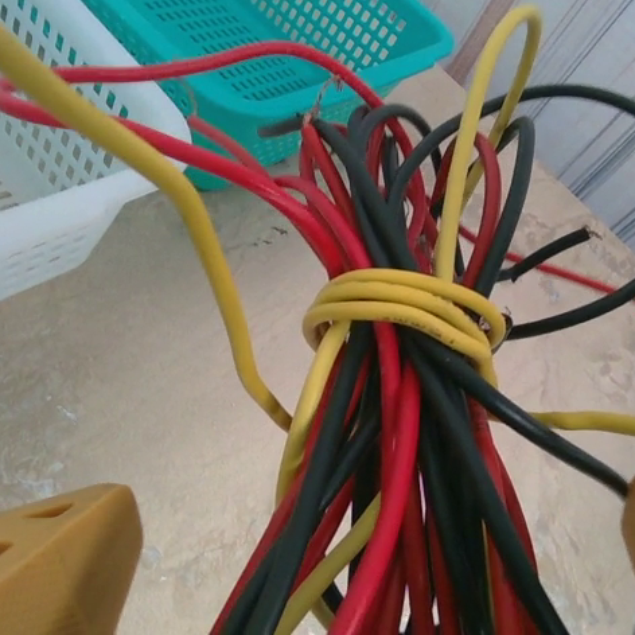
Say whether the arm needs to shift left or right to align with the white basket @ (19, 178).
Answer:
left
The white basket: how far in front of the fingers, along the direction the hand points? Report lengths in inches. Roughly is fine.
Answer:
9 inches
